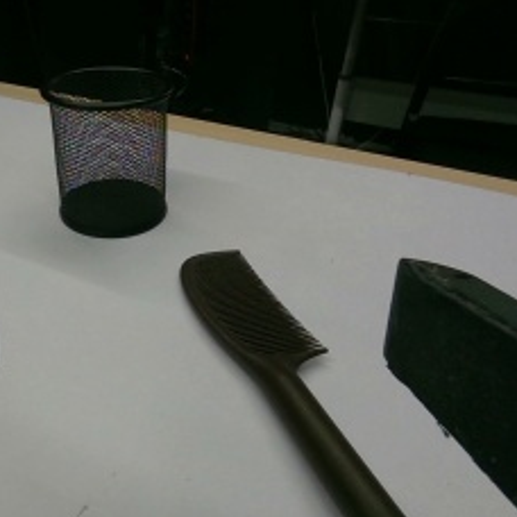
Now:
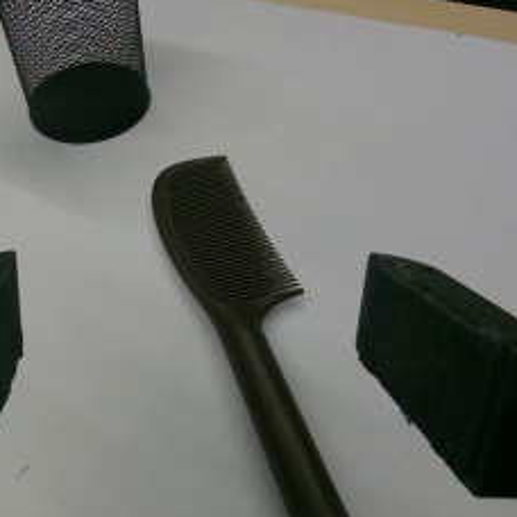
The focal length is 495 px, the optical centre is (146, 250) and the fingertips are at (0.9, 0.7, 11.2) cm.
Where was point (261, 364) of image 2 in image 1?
[304, 403]
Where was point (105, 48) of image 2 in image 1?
[134, 164]
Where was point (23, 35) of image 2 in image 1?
[70, 143]
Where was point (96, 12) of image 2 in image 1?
[133, 132]
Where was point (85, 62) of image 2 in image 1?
[114, 177]
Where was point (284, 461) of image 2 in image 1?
[339, 479]
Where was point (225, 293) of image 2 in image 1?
[259, 349]
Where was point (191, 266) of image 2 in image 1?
[225, 328]
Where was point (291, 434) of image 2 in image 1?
[341, 455]
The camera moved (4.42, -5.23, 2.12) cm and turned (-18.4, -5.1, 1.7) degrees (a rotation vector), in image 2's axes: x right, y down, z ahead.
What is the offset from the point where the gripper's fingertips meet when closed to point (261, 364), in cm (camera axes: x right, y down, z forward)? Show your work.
In image 1: (304, 403)
Lens distortion: small
Without the rotation = (304, 403) rotated by (18.4, 5.1, -1.7) degrees = (348, 236)
Parallax in y = 236 - 364 = -128 px
Pixels from centre = 236 - 250 = -14 px
Depth = (focal length × move down - pixels from centre × move ahead) / parallax = (495 × (-5.23) - (-14) × 2.12) / (-128) = (-2588.85 - (-29.68)) / (-128) = -2559.17 / (-128) = 20.0 cm
Right of the camera = (x - centre x) × depth / focal length = (261 - 146) × 20.0 / 495 = 4.6 cm
Down from the camera = (y - centre y) × depth / focal length = (364 - 250) × 20.0 / 495 = 4.6 cm
From the fingertips = (right, down, depth) - fingertips = (4.6, 4.6, 20.0) - (0.9, 0.7, 11.2) = (3.7, 3.9, 8.8) cm
Is that point where the fingertips would close? no
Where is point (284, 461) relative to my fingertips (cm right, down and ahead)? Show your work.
In image 1: (339, 479)
Lens distortion: small
Without the rotation = (339, 479) rotated by (18.4, 5.1, -1.7) degrees = (376, 305)
Parallax in y = 305 - 461 = -156 px
Pixels from centre = 305 - 250 = 55 px
Depth = (focal length × move down - pixels from centre × move ahead) / parallax = (495 × (-5.23) - 55 × 2.12) / (-156) = (-2588.85 - 116.6) / (-156) = -2705.45 / (-156) = 17.3 cm
Right of the camera = (x - centre x) × depth / focal length = (284 - 146) × 17.3 / 495 = 4.8 cm
Down from the camera = (y - centre y) × depth / focal length = (461 - 250) × 17.3 / 495 = 7.4 cm
From the fingertips = (right, down, depth) - fingertips = (4.8, 7.4, 17.3) - (0.9, 0.7, 11.2) = (3.9, 6.7, 6.1) cm
Is that point where the fingertips would close? no
